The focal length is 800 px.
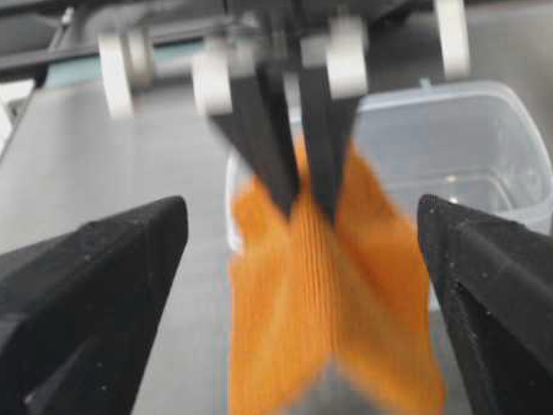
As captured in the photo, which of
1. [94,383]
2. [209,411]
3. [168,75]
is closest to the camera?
[94,383]

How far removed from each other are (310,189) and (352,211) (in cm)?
2.1

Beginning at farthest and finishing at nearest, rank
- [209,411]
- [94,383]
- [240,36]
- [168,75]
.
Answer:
[168,75]
[209,411]
[240,36]
[94,383]

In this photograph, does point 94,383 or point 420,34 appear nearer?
point 94,383

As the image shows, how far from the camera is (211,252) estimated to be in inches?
19.55

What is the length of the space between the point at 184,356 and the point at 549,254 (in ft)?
1.160

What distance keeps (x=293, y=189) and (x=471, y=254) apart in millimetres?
153

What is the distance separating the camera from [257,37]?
258 mm

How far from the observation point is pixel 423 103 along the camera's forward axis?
19.41 inches

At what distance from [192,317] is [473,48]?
323mm

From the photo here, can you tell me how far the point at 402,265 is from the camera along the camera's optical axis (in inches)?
10.93

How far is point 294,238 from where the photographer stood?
263 mm

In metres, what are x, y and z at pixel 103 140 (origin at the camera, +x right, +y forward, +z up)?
(-0.130, 0.604, 0.051)

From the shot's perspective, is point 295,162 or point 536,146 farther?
point 536,146

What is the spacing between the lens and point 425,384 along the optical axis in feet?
0.843

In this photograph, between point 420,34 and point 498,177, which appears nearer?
point 498,177

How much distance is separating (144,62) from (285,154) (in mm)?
58

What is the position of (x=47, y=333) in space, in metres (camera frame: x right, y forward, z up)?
(-0.026, 0.093, -0.014)

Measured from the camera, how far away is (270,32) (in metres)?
0.257

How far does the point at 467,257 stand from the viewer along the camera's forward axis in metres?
0.122

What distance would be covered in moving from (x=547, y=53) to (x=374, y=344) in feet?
1.429

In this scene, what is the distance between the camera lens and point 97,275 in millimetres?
108

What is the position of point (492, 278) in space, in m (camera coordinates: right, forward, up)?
(0.030, 0.111, -0.010)
